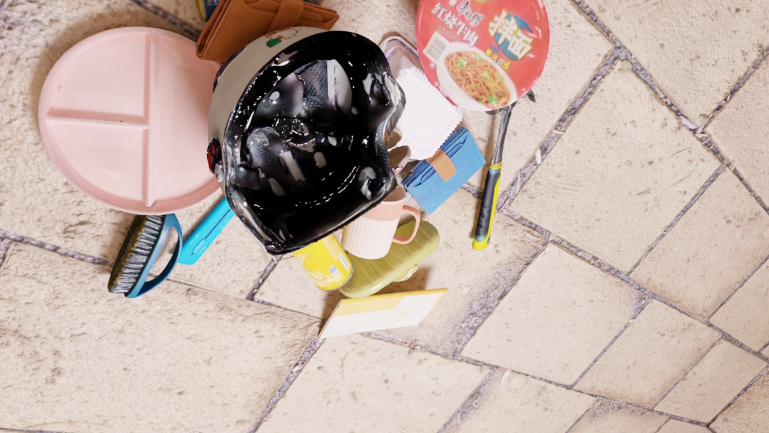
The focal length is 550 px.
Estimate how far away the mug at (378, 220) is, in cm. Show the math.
Edge pixels: (351, 254), (413, 206)
Actual size ~ 12.0 cm
Size in the image = sqrt((413 - 351)**2 + (254 - 206)**2) = 78 px
Distance from the camera = focal length * actual size / size in the image = 550 * 12.0 / 78 = 84.6 cm
